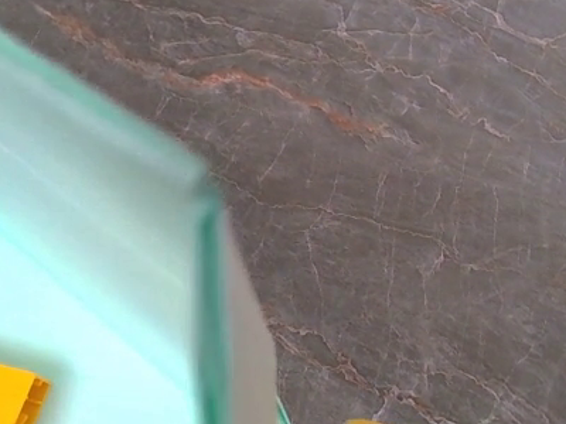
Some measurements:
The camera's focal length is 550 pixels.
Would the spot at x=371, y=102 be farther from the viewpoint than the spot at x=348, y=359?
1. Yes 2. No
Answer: 1
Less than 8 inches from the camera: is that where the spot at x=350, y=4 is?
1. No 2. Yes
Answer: 1
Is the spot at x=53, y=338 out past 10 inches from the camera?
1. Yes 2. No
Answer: 2
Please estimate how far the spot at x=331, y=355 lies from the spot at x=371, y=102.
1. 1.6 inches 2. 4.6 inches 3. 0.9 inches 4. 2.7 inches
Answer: 2
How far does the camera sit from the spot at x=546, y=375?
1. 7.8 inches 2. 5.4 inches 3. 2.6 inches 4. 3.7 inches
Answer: 1
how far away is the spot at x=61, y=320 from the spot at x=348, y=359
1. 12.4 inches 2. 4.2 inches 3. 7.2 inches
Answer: 2
